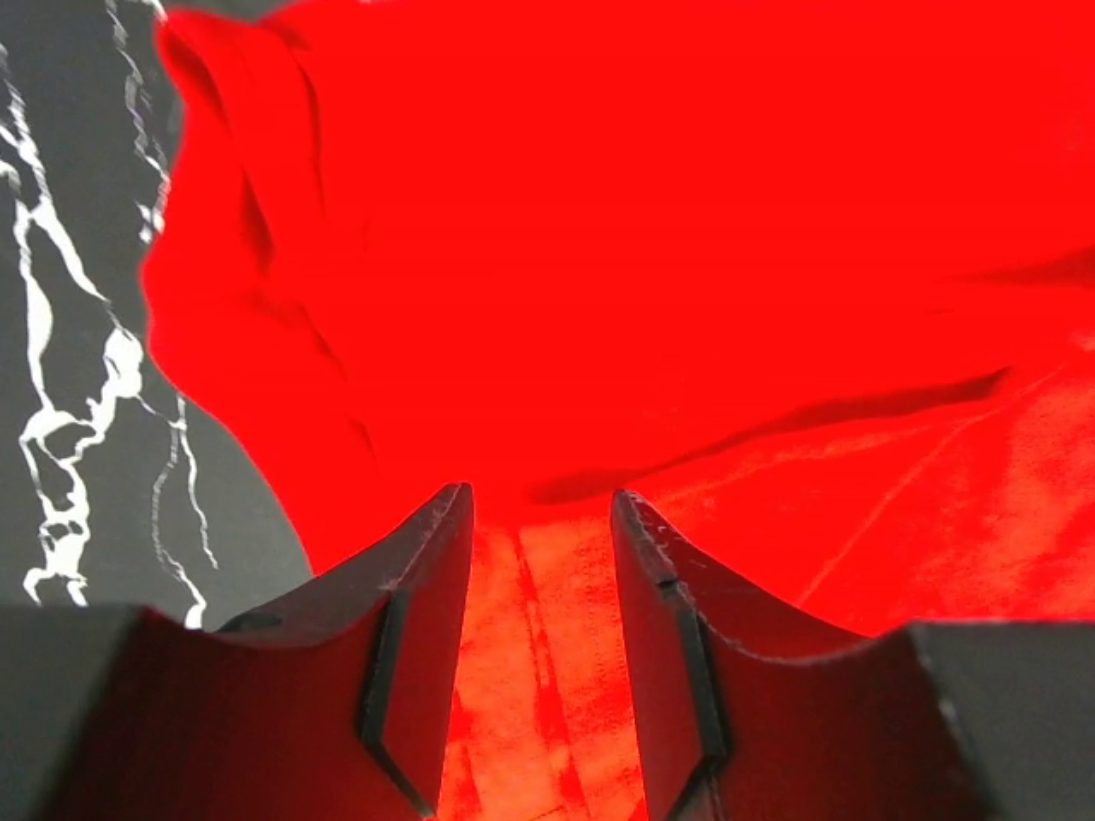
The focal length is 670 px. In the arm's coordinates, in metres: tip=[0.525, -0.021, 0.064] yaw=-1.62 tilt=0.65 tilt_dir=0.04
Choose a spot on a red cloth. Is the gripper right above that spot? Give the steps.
Red cloth: pixel (746, 264)
Where the gripper would land: (551, 455)
Error right in the picture: about 0.048 m
Error up in the picture: about 0.053 m
Picture right, in the arm's axes = (cos(yaw), sin(yaw)) = (cos(-1.62), sin(-1.62)) = (-0.049, -0.999)
Picture up, in the arm's axes = (-sin(yaw), cos(yaw)) = (0.999, -0.049)
Move = error right * picture right + error up * picture up = 0.048 * (-0.049, -0.999) + 0.053 * (0.999, -0.049) = (0.051, -0.051) m
Target = tip + move = (0.525, -0.021) + (0.051, -0.051) = (0.576, -0.072) m
Length of the move = sqrt(0.051^2 + (-0.051)^2) = 0.072 m
Lined up (within 0.02 m)? 0.072 >= 0.02, so no
